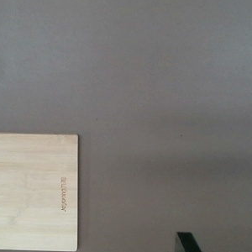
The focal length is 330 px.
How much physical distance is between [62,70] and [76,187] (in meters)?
0.227

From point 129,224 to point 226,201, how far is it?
0.199 m

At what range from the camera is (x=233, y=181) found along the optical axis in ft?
2.177

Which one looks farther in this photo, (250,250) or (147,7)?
(250,250)

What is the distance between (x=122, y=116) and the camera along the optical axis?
631 millimetres

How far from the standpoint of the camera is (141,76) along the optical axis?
2.043 feet

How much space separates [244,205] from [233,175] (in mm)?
66

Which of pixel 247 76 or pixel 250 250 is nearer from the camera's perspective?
pixel 247 76

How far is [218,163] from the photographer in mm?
656

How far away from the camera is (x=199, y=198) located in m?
0.664

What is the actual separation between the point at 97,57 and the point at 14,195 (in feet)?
1.030

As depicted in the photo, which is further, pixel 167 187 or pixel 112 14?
pixel 167 187

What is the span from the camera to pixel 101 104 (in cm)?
62.5

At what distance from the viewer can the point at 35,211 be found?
24.91 inches

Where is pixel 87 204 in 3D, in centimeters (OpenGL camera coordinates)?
(-7.7, -15.8, -64.9)

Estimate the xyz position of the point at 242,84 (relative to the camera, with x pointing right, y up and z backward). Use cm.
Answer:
(22.0, 7.9, -63.9)

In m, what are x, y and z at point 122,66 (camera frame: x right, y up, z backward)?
(-0.008, 0.112, -0.618)

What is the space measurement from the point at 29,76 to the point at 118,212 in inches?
12.64

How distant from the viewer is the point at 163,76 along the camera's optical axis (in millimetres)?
626

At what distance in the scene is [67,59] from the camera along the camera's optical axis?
1.997 feet

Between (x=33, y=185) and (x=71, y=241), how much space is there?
0.457 feet
